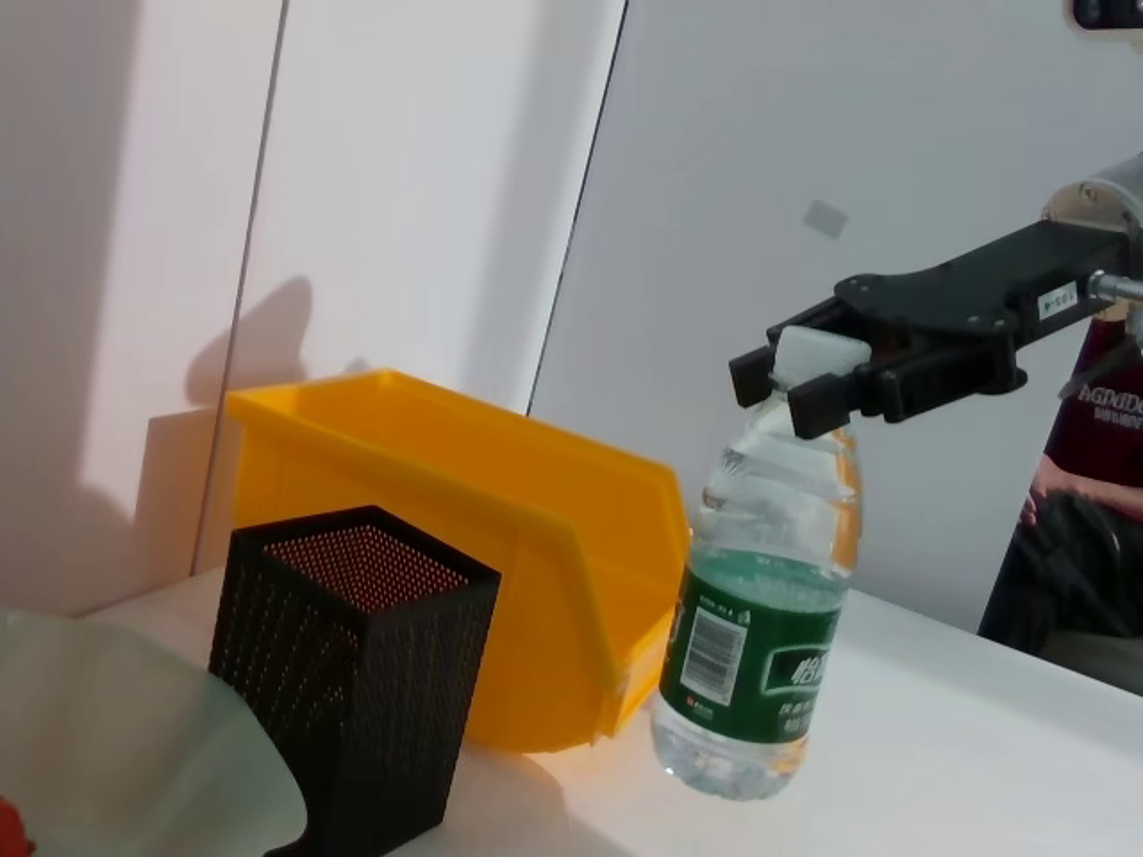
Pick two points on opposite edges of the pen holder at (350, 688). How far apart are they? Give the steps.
Real size: about 9.6 cm
Edge pixels: (210, 660), (468, 708)
Size in pixels = sqrt((468 - 210)^2 + (708 - 660)^2) = 262 px
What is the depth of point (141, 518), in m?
0.540
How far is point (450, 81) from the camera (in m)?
0.677
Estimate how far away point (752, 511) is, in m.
0.395
